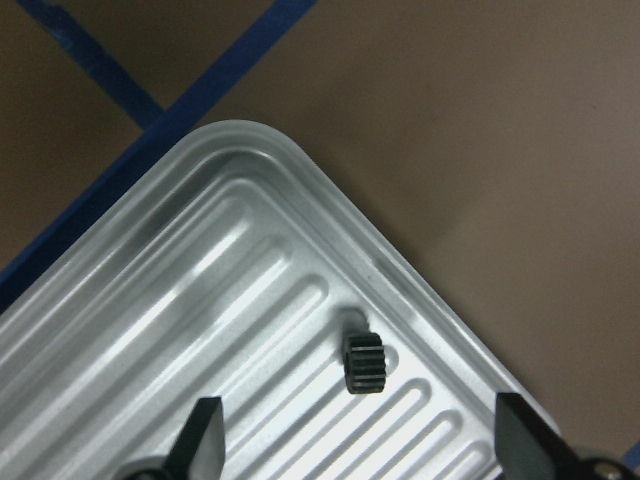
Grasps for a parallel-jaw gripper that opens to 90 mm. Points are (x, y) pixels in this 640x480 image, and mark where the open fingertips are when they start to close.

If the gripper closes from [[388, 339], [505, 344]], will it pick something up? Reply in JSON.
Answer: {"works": false, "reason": "finger_hits_object"}

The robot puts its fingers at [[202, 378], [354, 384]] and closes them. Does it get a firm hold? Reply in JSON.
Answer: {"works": false, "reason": "finger_hits_object"}

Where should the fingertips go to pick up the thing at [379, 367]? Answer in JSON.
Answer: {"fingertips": [[314, 351], [405, 353]]}

